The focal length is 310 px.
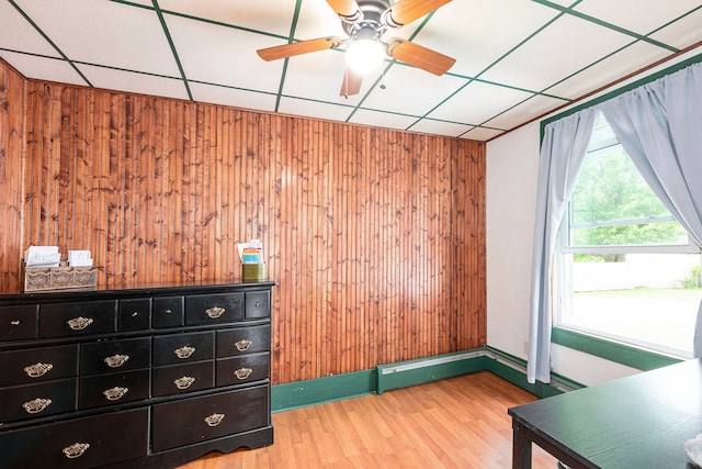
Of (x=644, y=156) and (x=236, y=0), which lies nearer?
(x=236, y=0)

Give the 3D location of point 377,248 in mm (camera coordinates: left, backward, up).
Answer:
(-287, -3271, -152)

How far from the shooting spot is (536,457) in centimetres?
217

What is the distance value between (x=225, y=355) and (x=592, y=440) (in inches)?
83.5

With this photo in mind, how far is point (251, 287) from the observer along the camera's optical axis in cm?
232

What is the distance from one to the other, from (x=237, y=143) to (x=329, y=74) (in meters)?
1.11

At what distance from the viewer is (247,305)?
91.1 inches

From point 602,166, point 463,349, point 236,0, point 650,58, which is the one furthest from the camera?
point 463,349

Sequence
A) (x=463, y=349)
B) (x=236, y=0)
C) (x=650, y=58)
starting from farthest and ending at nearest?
(x=463, y=349) → (x=650, y=58) → (x=236, y=0)

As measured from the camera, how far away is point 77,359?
190cm

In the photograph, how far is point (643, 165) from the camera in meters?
2.18

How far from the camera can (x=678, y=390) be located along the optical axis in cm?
133

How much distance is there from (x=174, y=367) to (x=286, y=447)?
1.02 meters

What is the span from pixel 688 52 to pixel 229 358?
3.74 m

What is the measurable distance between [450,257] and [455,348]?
1069 mm

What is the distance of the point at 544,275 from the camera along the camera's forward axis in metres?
2.91

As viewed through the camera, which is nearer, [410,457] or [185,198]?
[410,457]

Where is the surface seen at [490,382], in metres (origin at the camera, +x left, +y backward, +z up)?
(-1.53, -3.34, -1.62)

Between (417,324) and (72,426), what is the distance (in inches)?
114

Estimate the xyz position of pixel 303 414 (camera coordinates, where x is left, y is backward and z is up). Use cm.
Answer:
(43, -274, -161)

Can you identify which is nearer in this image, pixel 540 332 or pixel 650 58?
pixel 650 58

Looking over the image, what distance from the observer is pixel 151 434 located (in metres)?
2.04

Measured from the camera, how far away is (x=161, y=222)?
2.60 meters
